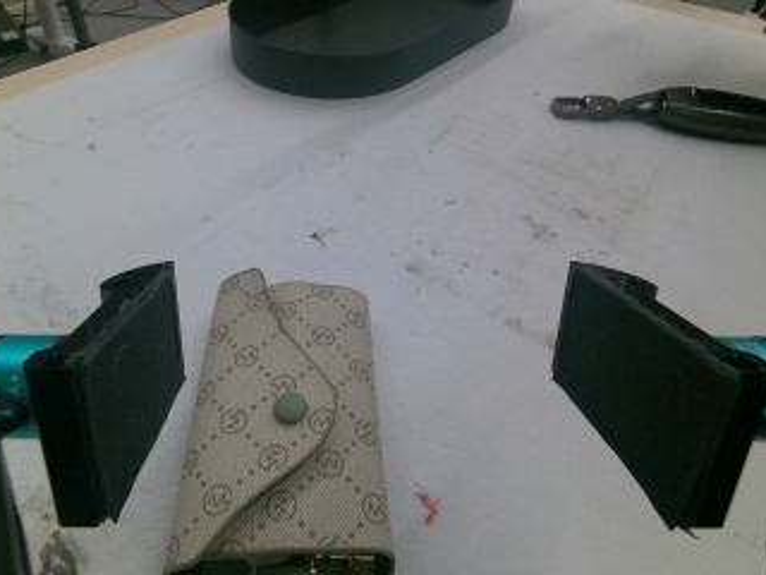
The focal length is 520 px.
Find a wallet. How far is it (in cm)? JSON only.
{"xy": [283, 487], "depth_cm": 14.6}
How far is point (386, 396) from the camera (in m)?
0.20
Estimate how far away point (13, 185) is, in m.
0.28
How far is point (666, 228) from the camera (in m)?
0.28
